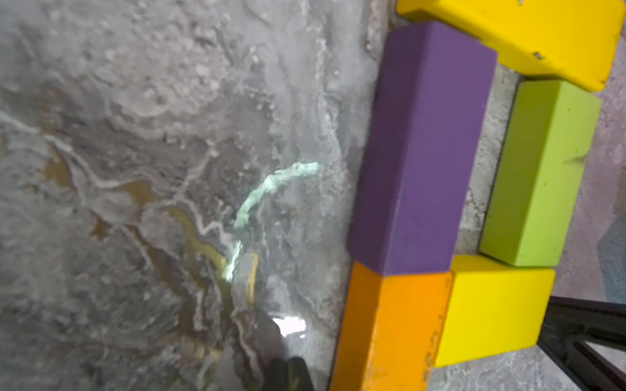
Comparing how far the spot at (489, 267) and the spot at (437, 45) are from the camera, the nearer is the spot at (437, 45).
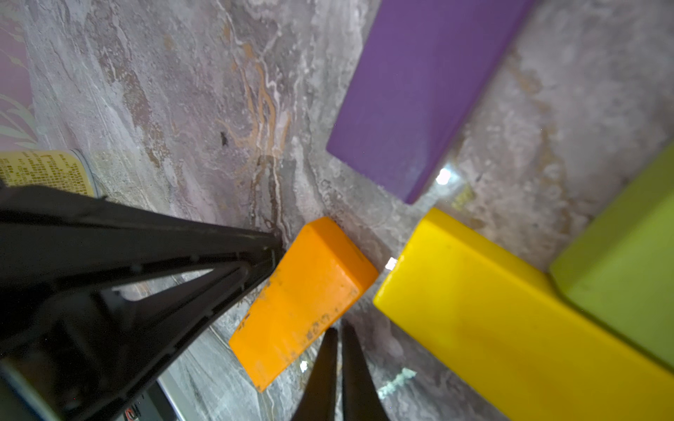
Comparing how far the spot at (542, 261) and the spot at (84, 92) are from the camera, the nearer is the spot at (542, 261).
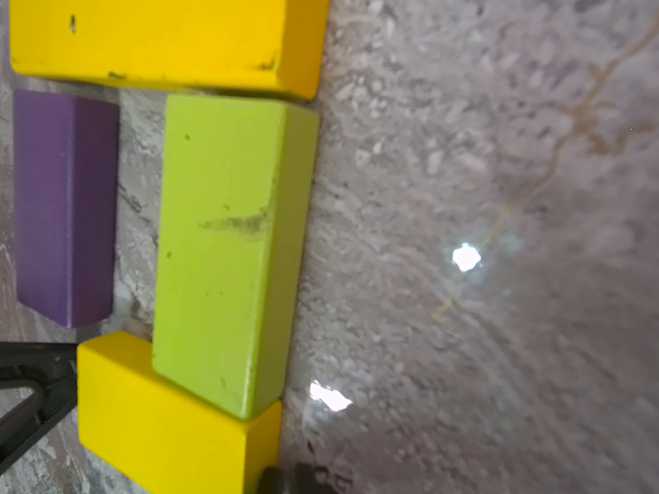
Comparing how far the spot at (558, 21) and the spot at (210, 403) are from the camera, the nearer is the spot at (558, 21).
